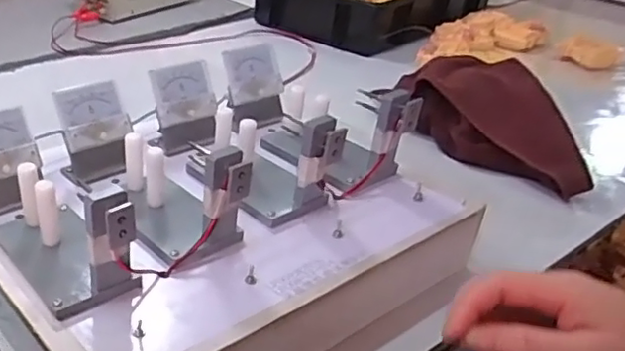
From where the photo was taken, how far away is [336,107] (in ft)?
3.42

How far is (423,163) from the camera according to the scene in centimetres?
81.8

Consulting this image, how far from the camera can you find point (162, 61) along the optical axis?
105.8cm

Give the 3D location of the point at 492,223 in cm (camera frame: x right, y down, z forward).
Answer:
(18.9, 5.7, 71.6)

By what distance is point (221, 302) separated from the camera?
0.41 m

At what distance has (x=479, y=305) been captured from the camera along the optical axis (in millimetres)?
391

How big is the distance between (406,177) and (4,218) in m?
0.37

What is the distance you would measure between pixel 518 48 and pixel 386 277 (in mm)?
827

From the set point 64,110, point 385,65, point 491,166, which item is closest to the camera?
point 64,110

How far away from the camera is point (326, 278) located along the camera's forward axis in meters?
0.45

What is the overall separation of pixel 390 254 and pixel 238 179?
14.4cm

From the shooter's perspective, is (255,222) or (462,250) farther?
(462,250)

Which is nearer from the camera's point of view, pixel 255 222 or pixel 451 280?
pixel 255 222

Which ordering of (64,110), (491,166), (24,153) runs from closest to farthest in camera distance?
1. (24,153)
2. (64,110)
3. (491,166)

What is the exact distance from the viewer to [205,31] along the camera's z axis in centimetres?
119.1

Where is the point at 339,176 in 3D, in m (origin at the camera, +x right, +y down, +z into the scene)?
(0.020, 0.003, 0.577)

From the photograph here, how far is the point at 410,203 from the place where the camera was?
56.8 cm

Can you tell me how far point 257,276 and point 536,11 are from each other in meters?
1.21

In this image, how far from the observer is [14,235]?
16.95 inches

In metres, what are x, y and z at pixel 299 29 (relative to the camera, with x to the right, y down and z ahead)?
(-0.037, -0.279, 1.226)

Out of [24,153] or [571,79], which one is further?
[571,79]

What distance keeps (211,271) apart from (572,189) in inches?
18.66

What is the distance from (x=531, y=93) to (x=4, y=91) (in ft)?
2.47
